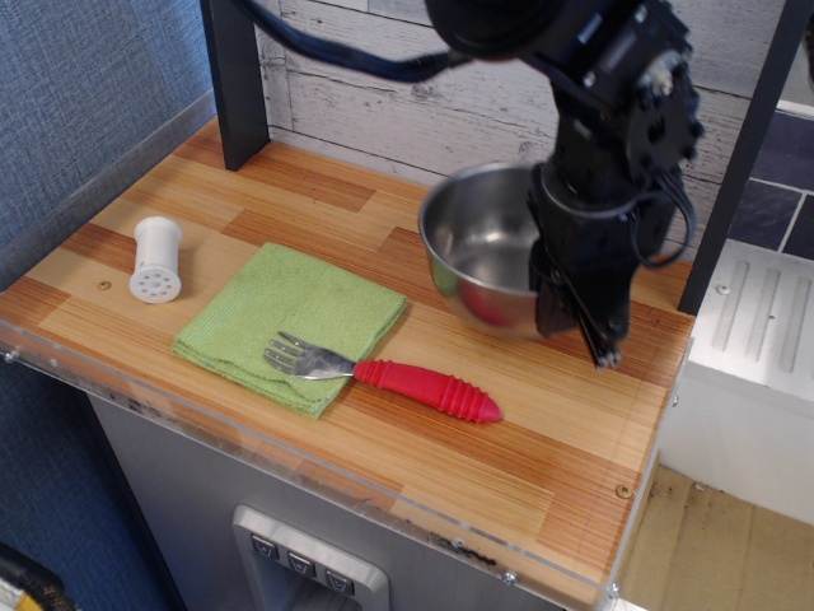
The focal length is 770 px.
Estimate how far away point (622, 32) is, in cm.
22.0
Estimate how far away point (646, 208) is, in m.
0.312
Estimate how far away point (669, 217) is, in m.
0.322
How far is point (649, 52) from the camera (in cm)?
23.4
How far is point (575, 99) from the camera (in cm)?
28.5
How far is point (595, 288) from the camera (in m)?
0.335
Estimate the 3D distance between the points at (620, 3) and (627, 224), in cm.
11.7
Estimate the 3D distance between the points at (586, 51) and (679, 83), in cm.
4.1
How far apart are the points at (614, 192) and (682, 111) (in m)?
0.044
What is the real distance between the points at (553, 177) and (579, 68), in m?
0.086
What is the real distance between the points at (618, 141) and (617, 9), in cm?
6.1
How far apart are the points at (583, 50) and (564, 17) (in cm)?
4.3
